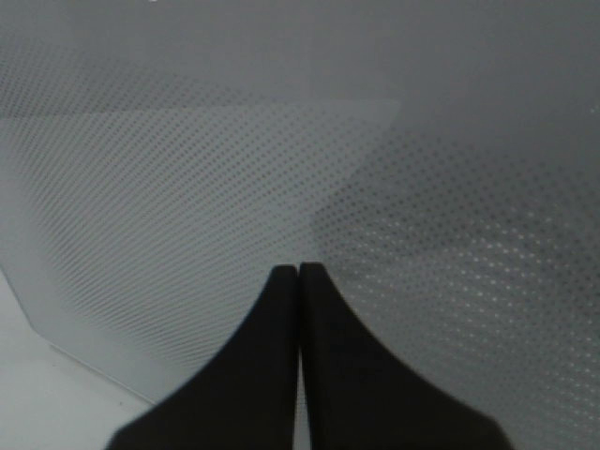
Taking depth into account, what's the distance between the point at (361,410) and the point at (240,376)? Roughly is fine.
~2 cm.
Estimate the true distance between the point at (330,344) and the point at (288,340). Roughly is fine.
~1 cm.
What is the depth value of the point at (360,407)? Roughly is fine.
~6 cm.
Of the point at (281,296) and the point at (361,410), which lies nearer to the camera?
The point at (361,410).
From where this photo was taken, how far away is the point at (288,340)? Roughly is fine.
~9 cm.
